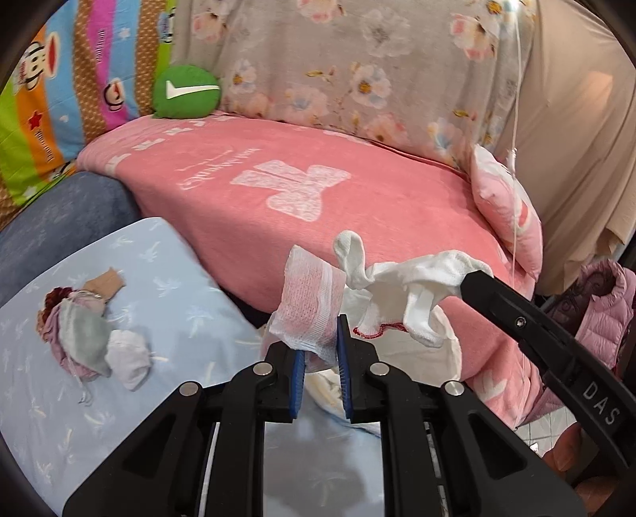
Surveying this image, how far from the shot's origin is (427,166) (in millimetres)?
821

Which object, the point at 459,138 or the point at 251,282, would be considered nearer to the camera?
the point at 251,282

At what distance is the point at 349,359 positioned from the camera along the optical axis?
0.084m

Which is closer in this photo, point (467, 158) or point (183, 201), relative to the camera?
point (183, 201)

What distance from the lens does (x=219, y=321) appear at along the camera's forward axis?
1.001ft

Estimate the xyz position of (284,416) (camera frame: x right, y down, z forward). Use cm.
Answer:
(-1.2, 5.1, 6.7)

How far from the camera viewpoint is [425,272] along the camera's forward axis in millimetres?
124

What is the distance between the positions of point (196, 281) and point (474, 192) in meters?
0.721

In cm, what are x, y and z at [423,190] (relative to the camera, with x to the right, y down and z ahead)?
(29.0, -20.0, 64.6)

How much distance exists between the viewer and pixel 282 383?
0.077 m

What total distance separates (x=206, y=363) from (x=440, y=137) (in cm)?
98.8

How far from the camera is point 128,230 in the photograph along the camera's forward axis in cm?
38.4

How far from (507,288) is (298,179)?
0.520m

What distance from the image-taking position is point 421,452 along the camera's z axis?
0.043 m

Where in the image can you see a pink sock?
(308, 300)

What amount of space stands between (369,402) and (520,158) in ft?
3.423

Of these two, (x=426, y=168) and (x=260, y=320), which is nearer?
(x=260, y=320)

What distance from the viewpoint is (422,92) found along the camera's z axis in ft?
2.231
